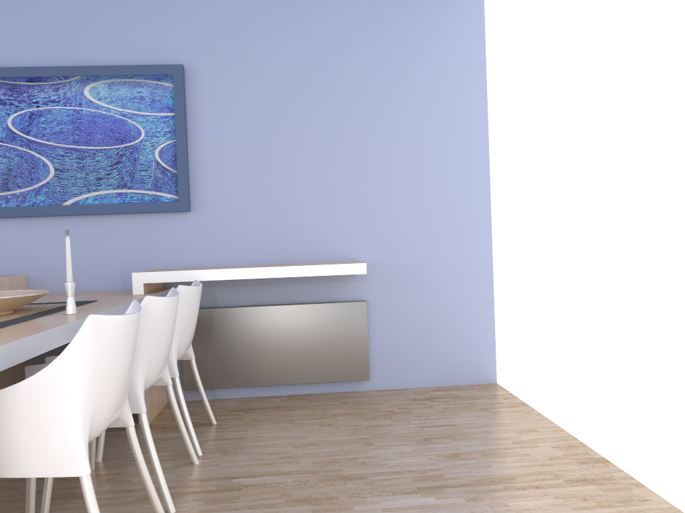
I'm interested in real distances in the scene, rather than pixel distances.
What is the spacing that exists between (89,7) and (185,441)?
8.91 ft

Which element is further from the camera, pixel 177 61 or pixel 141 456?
pixel 177 61

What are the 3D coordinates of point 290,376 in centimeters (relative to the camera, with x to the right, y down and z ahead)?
(-32, 75, 371)

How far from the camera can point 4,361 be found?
5.22ft

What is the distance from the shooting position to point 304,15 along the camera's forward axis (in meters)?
3.76

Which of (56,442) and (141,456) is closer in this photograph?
(56,442)

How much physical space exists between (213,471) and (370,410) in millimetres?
1097

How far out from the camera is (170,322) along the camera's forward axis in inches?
92.4

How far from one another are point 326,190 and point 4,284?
1.96m

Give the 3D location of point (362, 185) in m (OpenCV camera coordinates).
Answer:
(0.13, -0.46, 3.80)

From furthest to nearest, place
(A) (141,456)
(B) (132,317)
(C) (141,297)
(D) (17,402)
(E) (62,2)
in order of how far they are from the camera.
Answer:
(E) (62,2) → (C) (141,297) → (A) (141,456) → (B) (132,317) → (D) (17,402)

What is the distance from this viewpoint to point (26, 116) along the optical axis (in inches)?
141

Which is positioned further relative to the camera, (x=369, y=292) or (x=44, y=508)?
(x=369, y=292)

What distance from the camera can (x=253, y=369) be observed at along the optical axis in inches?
146

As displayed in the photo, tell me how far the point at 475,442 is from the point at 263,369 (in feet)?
4.79

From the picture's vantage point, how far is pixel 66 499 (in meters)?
2.31

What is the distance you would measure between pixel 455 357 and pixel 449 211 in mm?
956

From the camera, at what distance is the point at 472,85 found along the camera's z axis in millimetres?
3846

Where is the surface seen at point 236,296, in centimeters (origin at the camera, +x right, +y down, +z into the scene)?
(-67, 25, 376)

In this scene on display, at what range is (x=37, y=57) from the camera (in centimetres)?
364

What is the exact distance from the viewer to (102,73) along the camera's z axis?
3605 millimetres

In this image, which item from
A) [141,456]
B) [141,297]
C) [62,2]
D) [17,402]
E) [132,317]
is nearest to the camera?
[17,402]

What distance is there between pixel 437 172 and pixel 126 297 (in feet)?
6.69
